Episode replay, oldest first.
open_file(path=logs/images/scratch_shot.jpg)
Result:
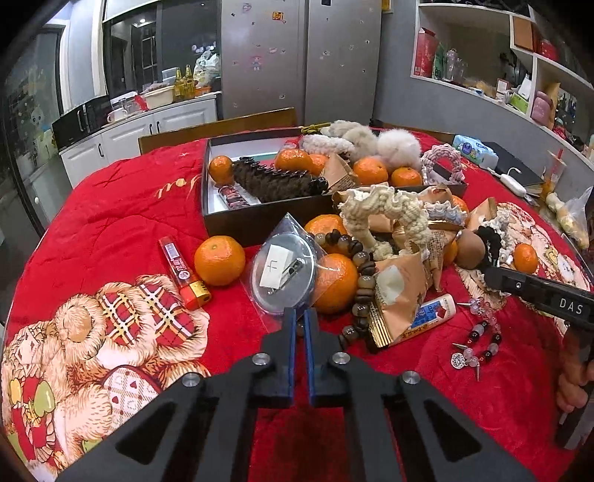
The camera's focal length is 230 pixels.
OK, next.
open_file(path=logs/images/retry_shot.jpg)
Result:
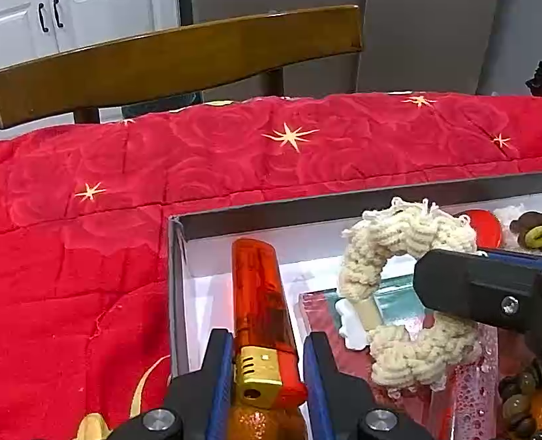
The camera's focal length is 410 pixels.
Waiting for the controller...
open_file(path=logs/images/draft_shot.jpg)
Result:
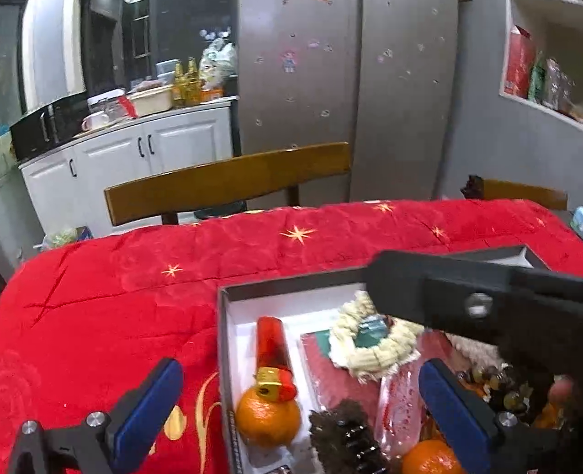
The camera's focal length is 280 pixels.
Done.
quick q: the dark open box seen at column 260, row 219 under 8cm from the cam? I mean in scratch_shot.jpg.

no

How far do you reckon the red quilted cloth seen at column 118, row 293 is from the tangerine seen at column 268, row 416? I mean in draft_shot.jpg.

19.7cm

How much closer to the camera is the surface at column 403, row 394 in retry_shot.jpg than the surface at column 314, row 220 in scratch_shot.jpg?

3.5cm

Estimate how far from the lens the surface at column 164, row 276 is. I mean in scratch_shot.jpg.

15.7cm

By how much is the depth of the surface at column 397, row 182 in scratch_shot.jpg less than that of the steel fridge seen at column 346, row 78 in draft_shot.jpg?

67.4cm

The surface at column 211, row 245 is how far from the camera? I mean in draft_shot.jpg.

28.8cm

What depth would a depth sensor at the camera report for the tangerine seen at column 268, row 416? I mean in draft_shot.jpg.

11.4cm

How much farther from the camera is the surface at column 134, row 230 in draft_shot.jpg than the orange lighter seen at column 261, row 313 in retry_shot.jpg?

18.4cm

